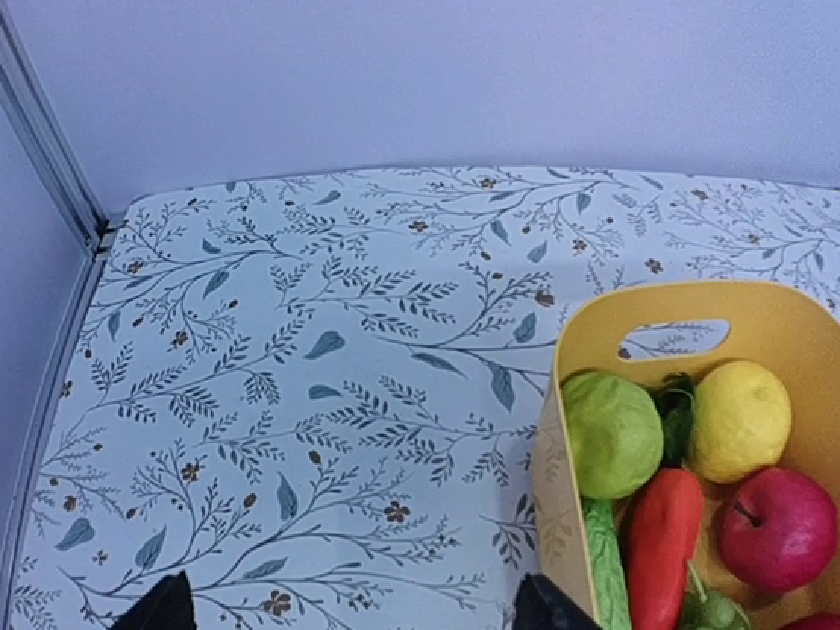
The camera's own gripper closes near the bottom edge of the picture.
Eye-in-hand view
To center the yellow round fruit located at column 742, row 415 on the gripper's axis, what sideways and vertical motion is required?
right 22.6 centimetres, then down 5.5 centimetres
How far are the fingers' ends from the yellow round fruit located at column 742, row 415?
roughly 27.0 centimetres
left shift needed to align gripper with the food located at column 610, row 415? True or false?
false
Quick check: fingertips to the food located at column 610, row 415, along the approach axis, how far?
roughly 14.0 centimetres
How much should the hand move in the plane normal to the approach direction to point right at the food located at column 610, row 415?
right 13.2 centimetres, then down 5.1 centimetres
